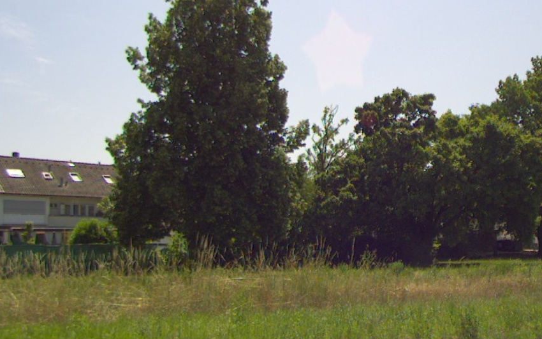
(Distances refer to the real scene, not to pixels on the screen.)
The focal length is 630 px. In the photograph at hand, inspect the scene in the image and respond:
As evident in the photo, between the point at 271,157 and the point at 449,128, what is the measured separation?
16880 mm

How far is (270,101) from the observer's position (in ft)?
106

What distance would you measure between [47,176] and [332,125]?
3127cm

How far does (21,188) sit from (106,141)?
106 ft

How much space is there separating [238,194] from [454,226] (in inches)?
985

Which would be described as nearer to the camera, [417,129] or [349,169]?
[417,129]

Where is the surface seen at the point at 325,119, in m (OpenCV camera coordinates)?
(4.31, -3.77, 49.34)

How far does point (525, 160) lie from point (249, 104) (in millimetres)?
19031

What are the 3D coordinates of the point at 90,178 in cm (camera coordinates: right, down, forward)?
(-1825, 100, 6861)

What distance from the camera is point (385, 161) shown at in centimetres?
4113

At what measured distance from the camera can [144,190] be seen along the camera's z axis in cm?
2911

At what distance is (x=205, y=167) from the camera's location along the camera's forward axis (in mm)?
29327

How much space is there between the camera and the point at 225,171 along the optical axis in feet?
94.2

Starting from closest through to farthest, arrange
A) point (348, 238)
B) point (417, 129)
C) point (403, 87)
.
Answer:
point (417, 129), point (403, 87), point (348, 238)

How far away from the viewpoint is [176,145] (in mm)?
29637

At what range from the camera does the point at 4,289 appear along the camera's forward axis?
10430mm

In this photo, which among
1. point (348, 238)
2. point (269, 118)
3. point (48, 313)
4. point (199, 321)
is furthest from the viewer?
point (348, 238)

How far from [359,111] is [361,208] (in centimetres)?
670

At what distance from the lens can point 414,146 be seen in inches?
1745

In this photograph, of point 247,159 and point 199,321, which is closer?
point 199,321

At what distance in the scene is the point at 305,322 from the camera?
28.0 ft

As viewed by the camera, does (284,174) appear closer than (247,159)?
No

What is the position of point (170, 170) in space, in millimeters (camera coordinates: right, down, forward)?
(-4260, 71, 28448)
